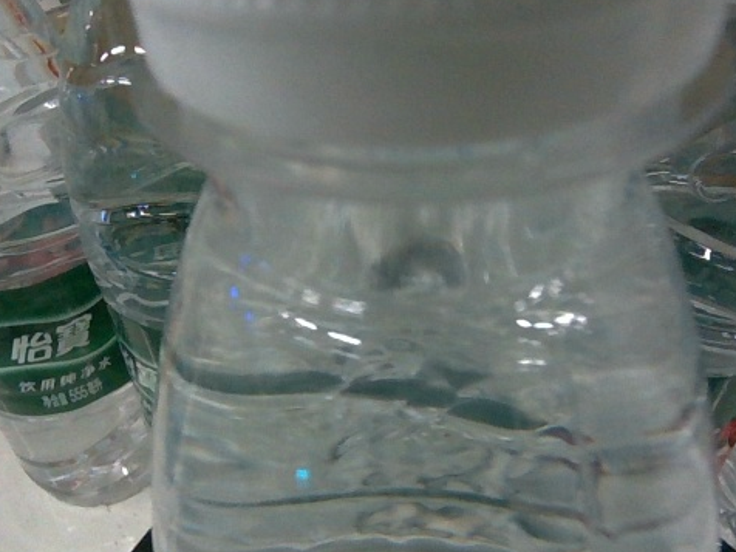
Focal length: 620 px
How far off is the spot at (x=116, y=237) from whoever took this picture? Tell me briefly.
Answer: The spot at (x=116, y=237) appears at a camera distance of 0.152 m.
The spot at (x=23, y=190) and the spot at (x=112, y=73): distance? Tell me briefly.
Answer: The distance from the spot at (x=23, y=190) to the spot at (x=112, y=73) is 0.050 m.
Note to self: check how much farther the spot at (x=99, y=322) is from the camera than the spot at (x=10, y=25). Tell me briefly.
Answer: Measured from the camera, the spot at (x=99, y=322) sits behind the spot at (x=10, y=25) by 0.045 m.
Checking: how far is the spot at (x=112, y=73) from my camera right now? Tell me briefly.
Answer: From where the picture was taken, the spot at (x=112, y=73) is about 0.135 m away.
